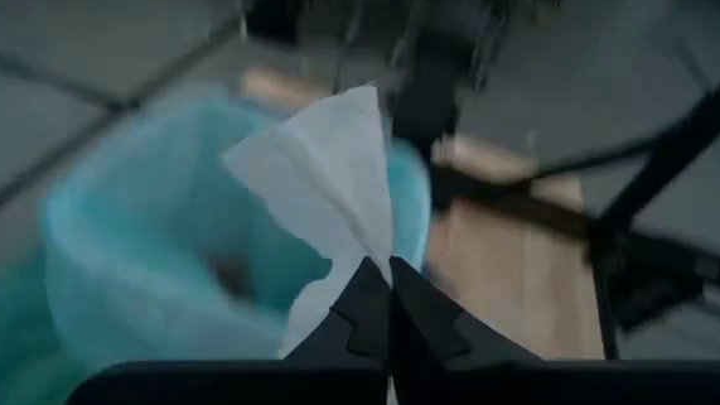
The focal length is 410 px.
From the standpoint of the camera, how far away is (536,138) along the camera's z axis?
244.8 cm

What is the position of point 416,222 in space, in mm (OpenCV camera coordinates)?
(42, 15, 307)

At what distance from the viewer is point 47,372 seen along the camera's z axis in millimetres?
403

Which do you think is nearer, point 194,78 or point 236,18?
point 194,78

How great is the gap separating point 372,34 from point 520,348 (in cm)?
317.9

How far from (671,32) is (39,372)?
18.691 ft

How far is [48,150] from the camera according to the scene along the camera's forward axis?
5.554ft

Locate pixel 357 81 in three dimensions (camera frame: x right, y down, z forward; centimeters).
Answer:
(-1.6, -74.9, 253.4)

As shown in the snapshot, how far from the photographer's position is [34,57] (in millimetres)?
2100

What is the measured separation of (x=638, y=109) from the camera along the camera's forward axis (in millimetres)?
2967

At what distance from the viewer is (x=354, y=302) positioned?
0.078 m

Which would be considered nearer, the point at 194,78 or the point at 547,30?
the point at 194,78

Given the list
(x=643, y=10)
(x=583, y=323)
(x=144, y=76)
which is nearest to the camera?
(x=583, y=323)

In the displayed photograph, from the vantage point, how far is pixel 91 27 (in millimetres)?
2387

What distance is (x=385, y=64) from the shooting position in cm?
272.3

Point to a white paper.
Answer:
(325, 179)

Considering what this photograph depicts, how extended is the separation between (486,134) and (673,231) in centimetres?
105.2

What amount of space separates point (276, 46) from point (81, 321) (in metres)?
2.686
